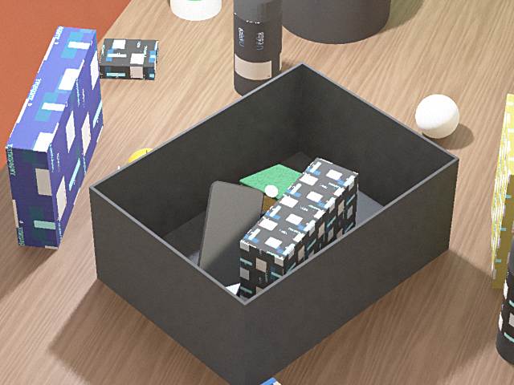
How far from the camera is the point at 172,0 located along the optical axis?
2.63 metres

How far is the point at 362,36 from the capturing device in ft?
8.47

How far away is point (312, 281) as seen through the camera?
1.98 meters

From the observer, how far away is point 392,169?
2219 mm

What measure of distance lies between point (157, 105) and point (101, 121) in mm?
104

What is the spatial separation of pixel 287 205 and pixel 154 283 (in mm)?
203

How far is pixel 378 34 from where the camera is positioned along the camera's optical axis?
259.9 cm

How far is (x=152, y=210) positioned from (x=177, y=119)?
11.38 inches

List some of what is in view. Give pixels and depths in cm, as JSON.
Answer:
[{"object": "ball", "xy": [437, 116], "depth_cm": 235.2}, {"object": "box", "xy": [128, 58], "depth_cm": 250.1}]

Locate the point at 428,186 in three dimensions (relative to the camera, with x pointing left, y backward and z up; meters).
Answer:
(-0.229, -2.079, 0.008)

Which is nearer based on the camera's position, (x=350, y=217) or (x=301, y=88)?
(x=350, y=217)

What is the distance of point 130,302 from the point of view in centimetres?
212.7

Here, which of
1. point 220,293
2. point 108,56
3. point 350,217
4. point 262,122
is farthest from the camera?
point 108,56

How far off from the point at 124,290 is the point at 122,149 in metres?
0.32

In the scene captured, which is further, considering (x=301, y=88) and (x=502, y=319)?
(x=301, y=88)

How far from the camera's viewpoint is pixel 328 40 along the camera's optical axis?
101.35 inches

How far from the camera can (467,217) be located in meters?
2.26

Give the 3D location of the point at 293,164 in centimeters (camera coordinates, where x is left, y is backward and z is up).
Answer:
(-5.5, -234.7, 4.3)
